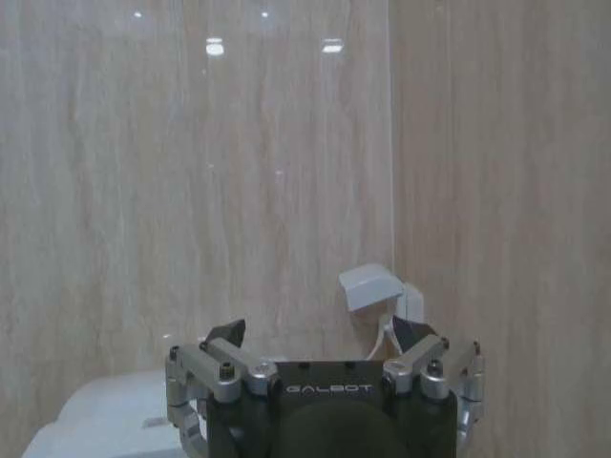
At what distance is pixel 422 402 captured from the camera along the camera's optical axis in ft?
0.419

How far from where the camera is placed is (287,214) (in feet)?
2.329

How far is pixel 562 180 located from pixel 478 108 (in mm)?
151

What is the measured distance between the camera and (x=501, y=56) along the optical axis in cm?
38.2

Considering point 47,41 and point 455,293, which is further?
point 47,41

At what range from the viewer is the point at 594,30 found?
0.277 meters

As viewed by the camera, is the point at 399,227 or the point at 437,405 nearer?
the point at 437,405

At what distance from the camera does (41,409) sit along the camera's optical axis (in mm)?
684

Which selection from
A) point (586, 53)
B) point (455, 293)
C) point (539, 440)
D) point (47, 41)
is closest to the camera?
point (586, 53)

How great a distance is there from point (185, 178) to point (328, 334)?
1.388 ft

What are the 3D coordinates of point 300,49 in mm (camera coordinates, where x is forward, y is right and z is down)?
(694, -15, -305)

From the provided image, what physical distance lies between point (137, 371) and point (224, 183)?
355mm

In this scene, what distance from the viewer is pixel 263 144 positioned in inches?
27.41

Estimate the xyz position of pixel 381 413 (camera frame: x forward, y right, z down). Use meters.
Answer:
(0.115, 0.028, 0.051)

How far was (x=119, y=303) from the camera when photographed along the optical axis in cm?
69.1

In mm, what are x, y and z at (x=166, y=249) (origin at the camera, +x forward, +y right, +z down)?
(693, -315, 31)

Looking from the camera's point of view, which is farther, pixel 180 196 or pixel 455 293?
pixel 180 196

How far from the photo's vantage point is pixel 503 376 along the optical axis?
0.394m

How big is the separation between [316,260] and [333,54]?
0.352 metres

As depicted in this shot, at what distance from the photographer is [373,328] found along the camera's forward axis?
74.6 centimetres

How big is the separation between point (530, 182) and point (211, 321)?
2.056ft

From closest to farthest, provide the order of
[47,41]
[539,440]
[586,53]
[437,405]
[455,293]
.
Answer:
[437,405] → [586,53] → [539,440] → [455,293] → [47,41]

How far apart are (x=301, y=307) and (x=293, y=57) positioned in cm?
42.7
